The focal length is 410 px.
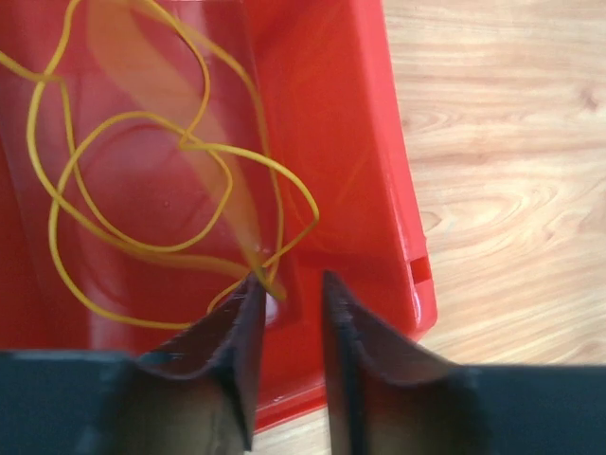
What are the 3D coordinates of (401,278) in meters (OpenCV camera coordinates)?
(0.028, 0.014, 0.117)

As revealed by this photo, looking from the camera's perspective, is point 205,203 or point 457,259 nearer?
point 205,203

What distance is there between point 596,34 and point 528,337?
0.202 metres

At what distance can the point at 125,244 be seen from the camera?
0.507ft

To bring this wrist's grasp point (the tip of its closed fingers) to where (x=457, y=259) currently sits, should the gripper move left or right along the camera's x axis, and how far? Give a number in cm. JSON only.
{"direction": "right", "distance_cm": 8.9}

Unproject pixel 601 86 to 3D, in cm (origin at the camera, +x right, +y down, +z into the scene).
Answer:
(19.8, -9.3, 27.2)

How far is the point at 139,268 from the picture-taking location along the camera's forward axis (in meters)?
0.157

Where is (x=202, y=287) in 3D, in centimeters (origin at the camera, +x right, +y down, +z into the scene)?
(-4.1, 2.5, 16.7)

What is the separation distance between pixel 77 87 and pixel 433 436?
0.521 ft

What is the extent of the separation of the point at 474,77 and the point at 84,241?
0.212 metres

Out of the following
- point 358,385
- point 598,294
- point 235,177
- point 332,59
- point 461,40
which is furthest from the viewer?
point 598,294

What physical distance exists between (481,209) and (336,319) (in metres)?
0.164

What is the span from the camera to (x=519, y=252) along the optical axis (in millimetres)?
244

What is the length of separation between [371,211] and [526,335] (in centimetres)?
18.4

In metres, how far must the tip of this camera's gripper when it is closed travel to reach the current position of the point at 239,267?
0.033

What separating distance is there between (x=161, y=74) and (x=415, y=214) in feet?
0.367

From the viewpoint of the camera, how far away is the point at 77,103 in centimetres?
14.7

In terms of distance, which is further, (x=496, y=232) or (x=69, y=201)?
(x=496, y=232)

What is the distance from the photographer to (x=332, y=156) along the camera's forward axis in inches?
5.25

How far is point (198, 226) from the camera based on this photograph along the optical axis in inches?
6.53

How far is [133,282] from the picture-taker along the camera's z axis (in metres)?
0.156

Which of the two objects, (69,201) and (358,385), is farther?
(69,201)

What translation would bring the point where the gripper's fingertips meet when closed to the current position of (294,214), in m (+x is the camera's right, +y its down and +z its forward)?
(0.000, -0.024, 0.022)

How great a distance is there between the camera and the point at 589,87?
267 mm

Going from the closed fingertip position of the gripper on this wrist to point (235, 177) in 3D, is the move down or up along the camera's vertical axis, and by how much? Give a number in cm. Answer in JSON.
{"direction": "up", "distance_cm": 4.0}

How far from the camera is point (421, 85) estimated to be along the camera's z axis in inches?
8.41

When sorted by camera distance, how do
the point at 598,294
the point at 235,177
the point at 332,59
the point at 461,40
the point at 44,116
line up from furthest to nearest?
1. the point at 598,294
2. the point at 461,40
3. the point at 235,177
4. the point at 44,116
5. the point at 332,59
